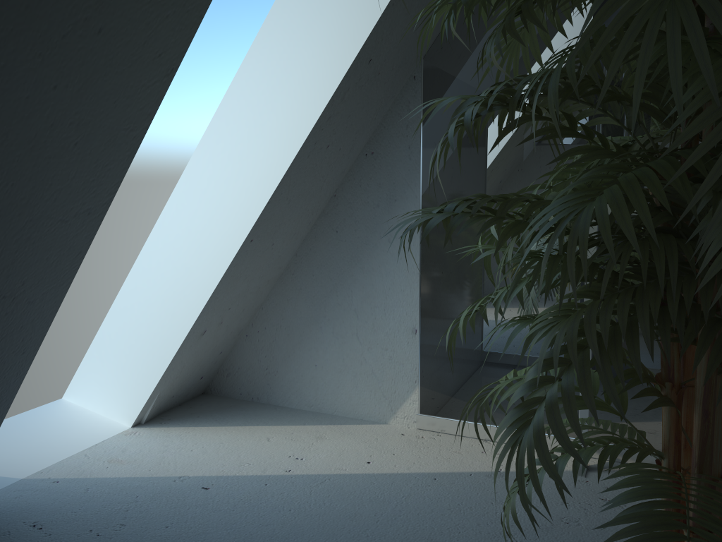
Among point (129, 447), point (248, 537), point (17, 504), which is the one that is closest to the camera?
point (248, 537)

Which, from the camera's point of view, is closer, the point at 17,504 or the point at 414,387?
the point at 17,504

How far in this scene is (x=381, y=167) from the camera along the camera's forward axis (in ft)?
7.60

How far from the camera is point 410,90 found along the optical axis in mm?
2235

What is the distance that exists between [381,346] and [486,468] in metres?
0.61

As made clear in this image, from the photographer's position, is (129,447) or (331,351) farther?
(331,351)

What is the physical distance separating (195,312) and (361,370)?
2.24ft

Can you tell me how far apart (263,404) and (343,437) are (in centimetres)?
51

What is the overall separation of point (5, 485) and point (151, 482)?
1.48 feet

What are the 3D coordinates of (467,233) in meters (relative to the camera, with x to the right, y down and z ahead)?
(0.38, -0.13, 2.21)

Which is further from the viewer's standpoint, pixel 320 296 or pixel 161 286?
pixel 320 296

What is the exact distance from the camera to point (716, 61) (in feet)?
1.85

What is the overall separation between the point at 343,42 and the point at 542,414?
143 cm

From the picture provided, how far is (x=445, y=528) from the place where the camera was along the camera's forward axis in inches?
66.8

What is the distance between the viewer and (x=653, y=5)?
0.54 m

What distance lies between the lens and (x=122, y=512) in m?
1.79

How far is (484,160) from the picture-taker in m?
2.16

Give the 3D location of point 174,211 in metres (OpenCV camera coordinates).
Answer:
(-0.65, -0.21, 2.19)

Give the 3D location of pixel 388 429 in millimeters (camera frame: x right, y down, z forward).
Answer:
(103, 603, 2384)

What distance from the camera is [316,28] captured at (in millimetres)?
1878

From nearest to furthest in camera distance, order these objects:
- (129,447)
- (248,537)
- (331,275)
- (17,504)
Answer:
(248,537)
(17,504)
(129,447)
(331,275)

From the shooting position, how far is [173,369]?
2349 millimetres

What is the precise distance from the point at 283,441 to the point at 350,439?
9.6 inches
